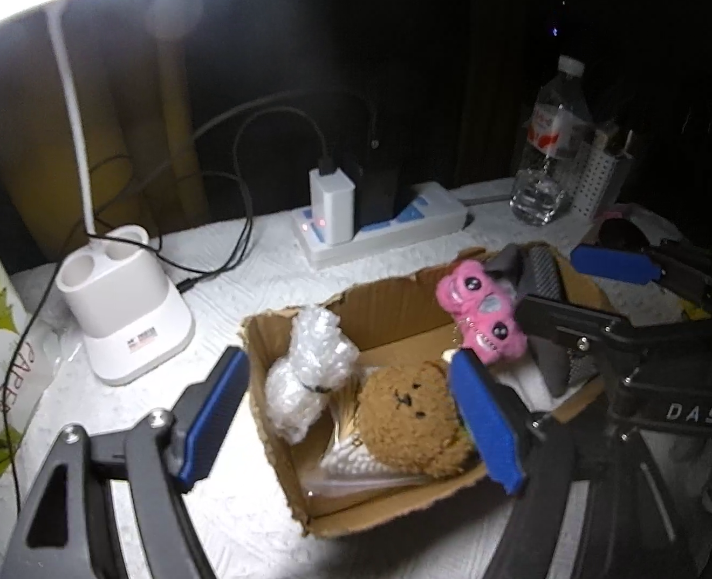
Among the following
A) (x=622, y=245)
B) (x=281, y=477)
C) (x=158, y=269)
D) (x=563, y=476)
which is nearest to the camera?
(x=563, y=476)

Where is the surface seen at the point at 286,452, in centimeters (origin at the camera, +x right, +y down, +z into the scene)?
(-3.9, 9.3, 17.0)

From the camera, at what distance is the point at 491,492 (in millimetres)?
181

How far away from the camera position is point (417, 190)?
1.242 ft

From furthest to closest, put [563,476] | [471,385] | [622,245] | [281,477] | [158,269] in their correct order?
[622,245] > [158,269] > [281,477] > [471,385] > [563,476]

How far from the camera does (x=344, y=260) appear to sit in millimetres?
319

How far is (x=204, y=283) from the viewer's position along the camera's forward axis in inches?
11.48

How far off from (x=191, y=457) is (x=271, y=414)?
0.103 meters

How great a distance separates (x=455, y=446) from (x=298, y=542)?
0.113 meters

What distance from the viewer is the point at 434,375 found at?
0.177 m

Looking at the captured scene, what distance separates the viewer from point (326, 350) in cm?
17.1

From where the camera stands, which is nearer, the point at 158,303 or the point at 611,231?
the point at 158,303

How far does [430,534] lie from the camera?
0.163m

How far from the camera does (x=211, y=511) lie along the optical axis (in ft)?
0.528

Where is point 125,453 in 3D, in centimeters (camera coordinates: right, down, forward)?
(-5.7, 4.2, 6.0)

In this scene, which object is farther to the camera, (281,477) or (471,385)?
(281,477)

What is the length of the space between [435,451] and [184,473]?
0.382ft

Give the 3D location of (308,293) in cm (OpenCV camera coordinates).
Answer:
(-4.3, 0.4, 29.4)

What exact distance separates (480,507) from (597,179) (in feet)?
1.426

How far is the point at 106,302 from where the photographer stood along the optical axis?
8.14 inches

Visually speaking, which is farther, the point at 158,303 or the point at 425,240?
the point at 425,240

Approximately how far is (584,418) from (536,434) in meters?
0.213

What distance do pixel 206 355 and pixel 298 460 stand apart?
118mm
